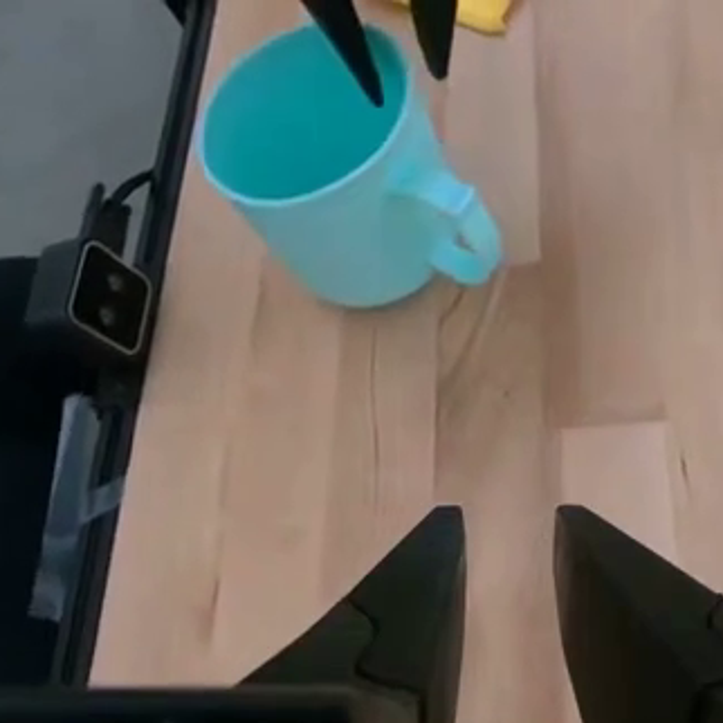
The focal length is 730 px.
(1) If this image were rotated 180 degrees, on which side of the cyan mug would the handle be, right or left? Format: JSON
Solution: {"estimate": "left"}
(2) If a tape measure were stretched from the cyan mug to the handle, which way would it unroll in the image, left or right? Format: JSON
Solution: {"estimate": "right"}
